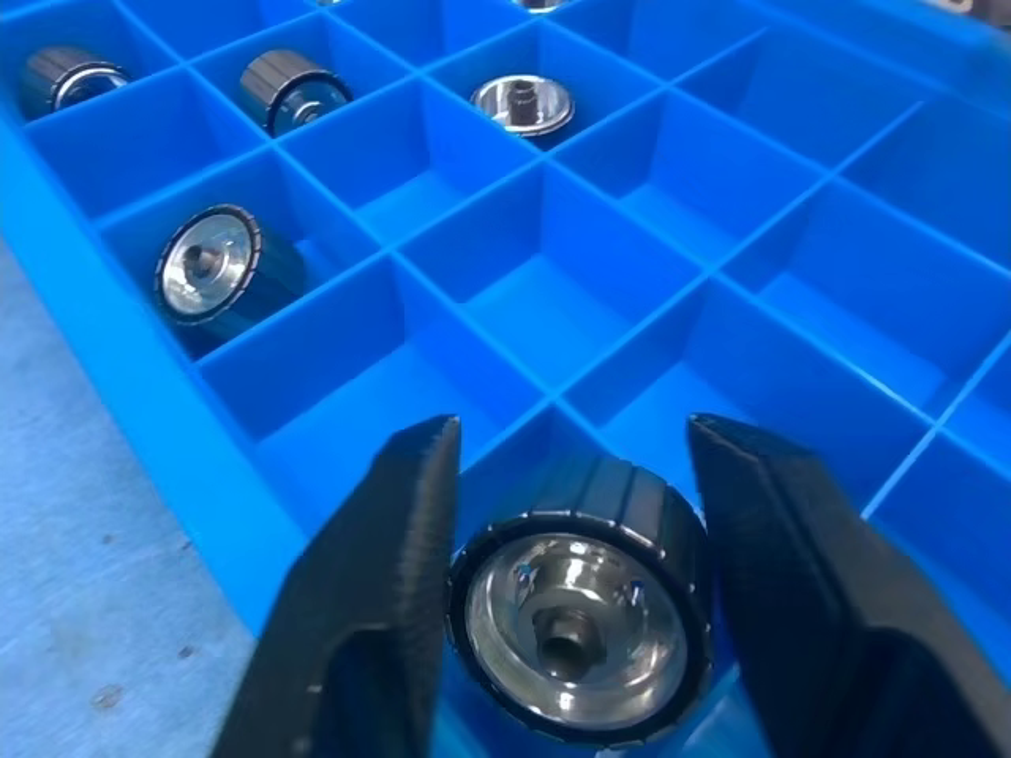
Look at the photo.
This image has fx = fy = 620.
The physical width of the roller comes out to 39 millimeters.
